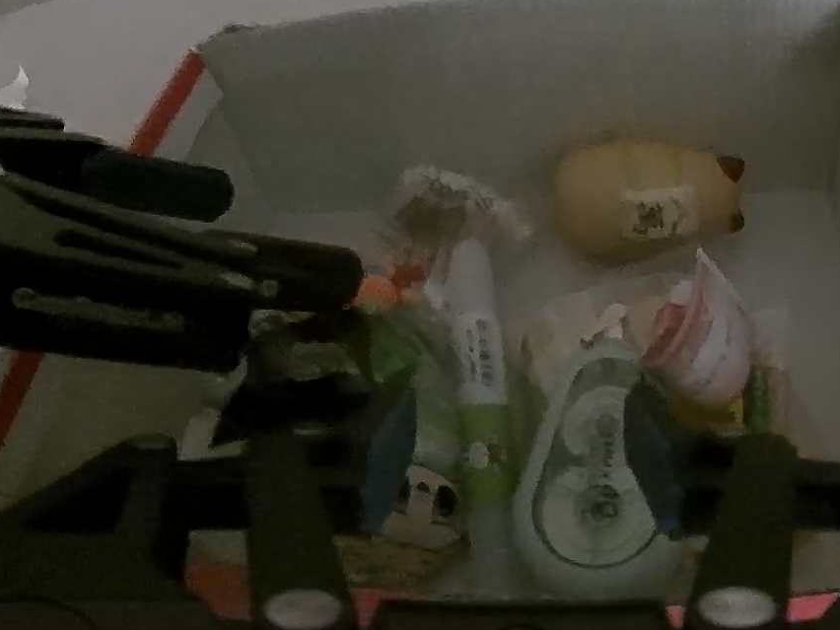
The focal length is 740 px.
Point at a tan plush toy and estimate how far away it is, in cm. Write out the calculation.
Location: (629, 200)
Opposite edges: (554, 202), (739, 202)
Apparent size = 739 - 554 = 185 px
Physical size: about 7.0 cm
Depth = focal length * physical size / apparent size = 740 * 7.0 / 185 = 28.0 cm
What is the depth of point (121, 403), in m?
0.219
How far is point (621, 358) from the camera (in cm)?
22.0
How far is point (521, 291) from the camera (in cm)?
29.9
